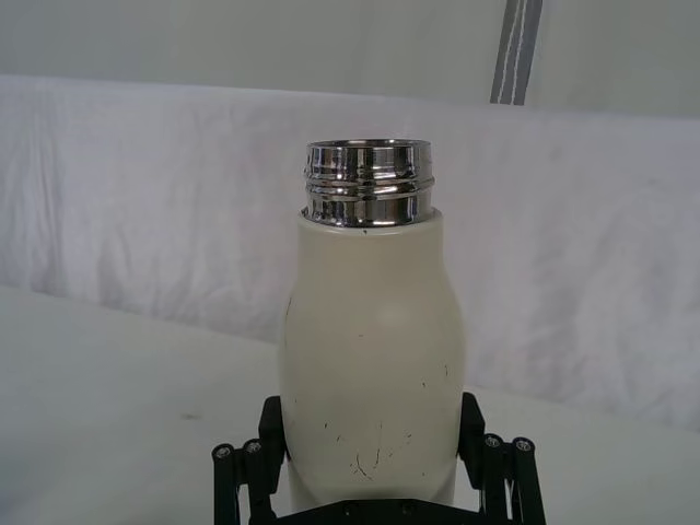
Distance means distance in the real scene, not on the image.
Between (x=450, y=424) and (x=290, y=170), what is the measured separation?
0.45 meters

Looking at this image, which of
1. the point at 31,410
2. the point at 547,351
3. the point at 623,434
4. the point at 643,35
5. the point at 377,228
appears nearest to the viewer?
the point at 377,228

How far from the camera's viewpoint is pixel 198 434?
37.2cm

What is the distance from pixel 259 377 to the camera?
465mm

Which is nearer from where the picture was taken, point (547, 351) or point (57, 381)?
point (57, 381)

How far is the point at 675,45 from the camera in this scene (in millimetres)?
603

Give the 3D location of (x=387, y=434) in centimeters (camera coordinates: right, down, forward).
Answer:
(1.1, 5.3, 13.9)

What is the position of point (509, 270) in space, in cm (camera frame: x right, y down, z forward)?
(18.3, 0.1, 50.6)

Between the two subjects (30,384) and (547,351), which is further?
(547,351)

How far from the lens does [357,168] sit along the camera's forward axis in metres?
0.12

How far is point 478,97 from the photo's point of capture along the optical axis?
0.68 metres

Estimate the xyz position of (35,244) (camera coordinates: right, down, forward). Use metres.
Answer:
(-0.509, -0.040, 0.683)

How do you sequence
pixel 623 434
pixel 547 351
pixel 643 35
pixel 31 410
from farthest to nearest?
1. pixel 643 35
2. pixel 547 351
3. pixel 623 434
4. pixel 31 410

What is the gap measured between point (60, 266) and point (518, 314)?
0.69m

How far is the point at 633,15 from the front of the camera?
0.60 metres

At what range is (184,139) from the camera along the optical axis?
572 millimetres

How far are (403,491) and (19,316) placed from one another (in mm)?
613

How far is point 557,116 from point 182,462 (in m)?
0.49

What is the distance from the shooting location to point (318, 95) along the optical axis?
1.707 feet

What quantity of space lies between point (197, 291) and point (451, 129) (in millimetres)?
413

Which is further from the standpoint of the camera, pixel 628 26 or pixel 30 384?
pixel 628 26

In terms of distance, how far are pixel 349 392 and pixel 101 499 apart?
0.895 feet

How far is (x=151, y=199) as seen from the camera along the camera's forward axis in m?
0.61
